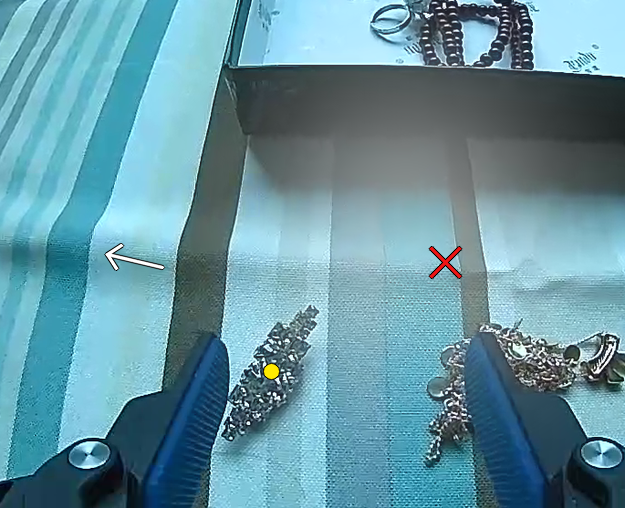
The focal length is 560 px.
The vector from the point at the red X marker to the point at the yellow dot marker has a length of 6.5 centimetres.
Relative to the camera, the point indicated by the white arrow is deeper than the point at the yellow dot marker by 2.9 centimetres.
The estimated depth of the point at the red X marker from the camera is 17.5 centimetres.
